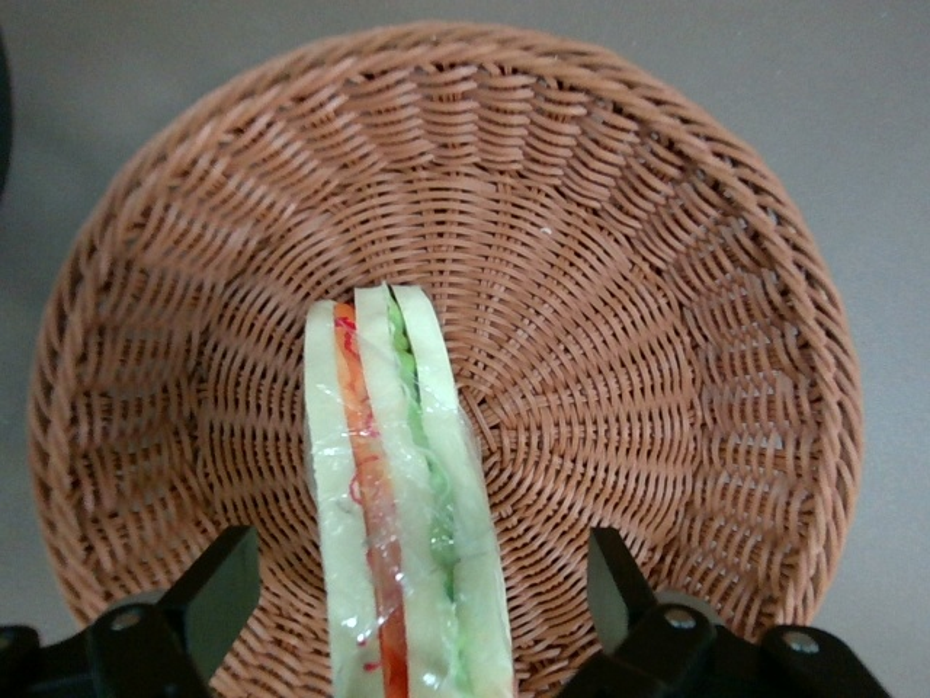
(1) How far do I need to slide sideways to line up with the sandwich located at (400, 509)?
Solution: Around 0.3 in to the left.
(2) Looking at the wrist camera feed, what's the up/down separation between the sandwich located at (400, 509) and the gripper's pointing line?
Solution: I'd say 0.3 in up.
